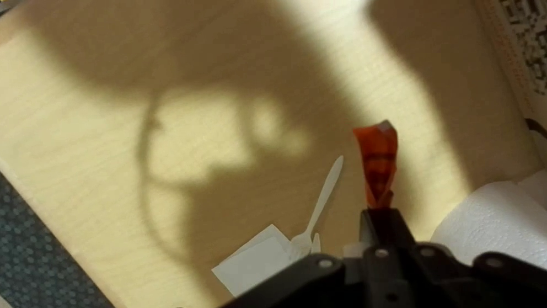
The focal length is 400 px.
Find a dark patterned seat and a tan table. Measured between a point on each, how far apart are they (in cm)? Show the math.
Dark patterned seat: at (27, 248), depth ≈ 83.4 cm
Tan table: at (193, 133), depth ≈ 42.3 cm
Offset in the image plane ≈ 49.1 cm
Depth offset = 83.4 − 42.3 = 41.1 cm
Distance = √(offset in the image plane² + depth offset²) = √(49.1² + 41.1²) = 64.0 cm
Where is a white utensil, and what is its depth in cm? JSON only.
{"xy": [326, 194], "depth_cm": 44.0}
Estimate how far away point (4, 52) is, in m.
0.399
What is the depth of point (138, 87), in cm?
40.8
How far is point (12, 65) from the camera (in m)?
0.403
